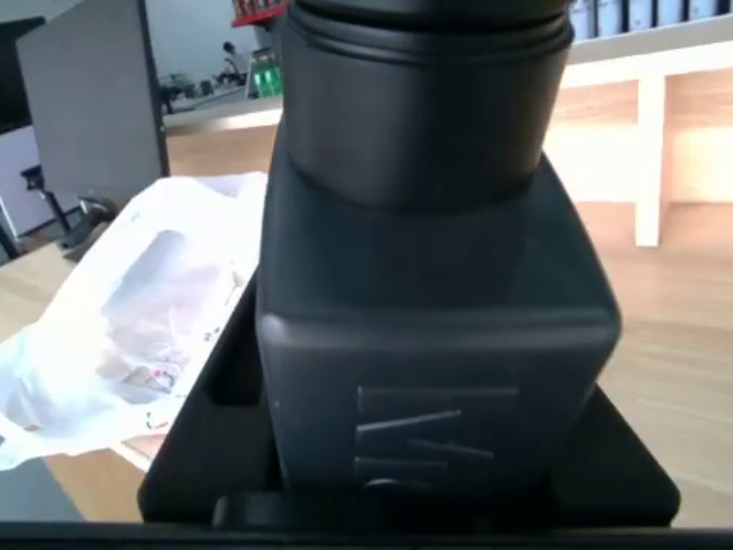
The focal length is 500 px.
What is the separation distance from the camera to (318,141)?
0.061 meters

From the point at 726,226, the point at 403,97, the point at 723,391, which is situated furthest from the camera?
the point at 726,226

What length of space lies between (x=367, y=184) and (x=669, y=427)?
0.809 ft

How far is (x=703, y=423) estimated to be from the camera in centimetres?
24.0

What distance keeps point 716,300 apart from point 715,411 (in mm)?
99

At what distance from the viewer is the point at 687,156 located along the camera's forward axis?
0.409 meters

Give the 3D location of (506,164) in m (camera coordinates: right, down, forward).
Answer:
(0.017, -0.014, 0.061)

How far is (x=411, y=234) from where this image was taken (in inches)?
2.40

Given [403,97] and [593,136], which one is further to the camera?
[593,136]

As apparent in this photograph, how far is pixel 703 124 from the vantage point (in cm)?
39.7

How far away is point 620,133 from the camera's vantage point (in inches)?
17.24

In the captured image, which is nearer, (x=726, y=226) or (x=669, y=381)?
(x=669, y=381)

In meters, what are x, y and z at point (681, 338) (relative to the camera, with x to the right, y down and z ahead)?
(0.182, 0.037, 0.293)

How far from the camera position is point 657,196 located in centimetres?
35.7

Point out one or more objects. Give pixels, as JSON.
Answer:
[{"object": "bottle", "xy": [268, 78]}]

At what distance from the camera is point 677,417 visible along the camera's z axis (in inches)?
9.71

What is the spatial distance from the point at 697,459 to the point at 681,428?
0.060 feet

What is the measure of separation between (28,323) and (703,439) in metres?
0.668
